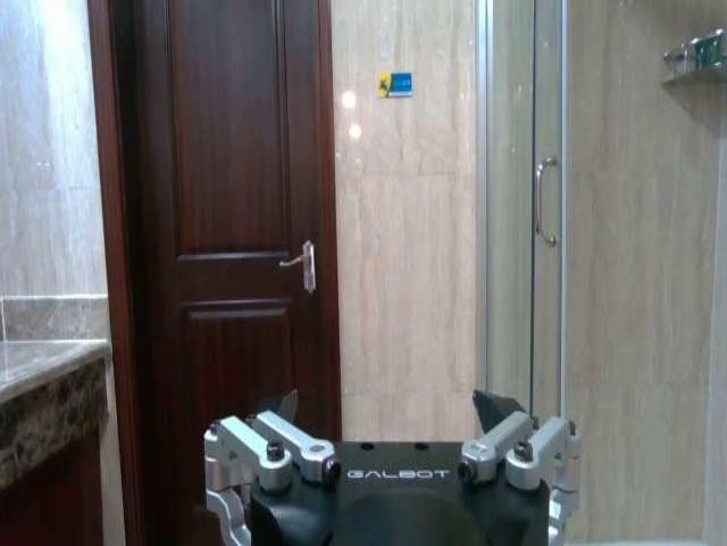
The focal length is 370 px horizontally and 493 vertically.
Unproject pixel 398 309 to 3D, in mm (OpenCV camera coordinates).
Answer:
(113, 88, 1327)

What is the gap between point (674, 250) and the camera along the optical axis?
1337 mm

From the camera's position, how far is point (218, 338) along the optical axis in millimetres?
1412

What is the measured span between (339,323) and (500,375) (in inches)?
23.19

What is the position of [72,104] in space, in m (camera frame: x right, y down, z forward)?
(-1.032, -0.453, 1.276)

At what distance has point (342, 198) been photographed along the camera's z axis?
4.300 feet

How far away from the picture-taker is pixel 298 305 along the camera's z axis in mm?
1411

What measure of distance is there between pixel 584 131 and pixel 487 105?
14.82 inches

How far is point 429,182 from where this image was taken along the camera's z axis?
131.6 centimetres

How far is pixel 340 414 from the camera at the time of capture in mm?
1327

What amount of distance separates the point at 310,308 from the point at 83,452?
84.9 cm

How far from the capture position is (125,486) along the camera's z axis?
1314mm

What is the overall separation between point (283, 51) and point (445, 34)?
59.9 cm

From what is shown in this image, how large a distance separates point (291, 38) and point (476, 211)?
0.840 metres

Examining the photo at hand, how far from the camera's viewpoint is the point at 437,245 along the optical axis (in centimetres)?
132.4

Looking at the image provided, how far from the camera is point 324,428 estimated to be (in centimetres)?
131.7

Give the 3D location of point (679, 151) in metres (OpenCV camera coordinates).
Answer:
(1.137, -0.340, 1.323)

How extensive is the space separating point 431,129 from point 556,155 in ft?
1.708
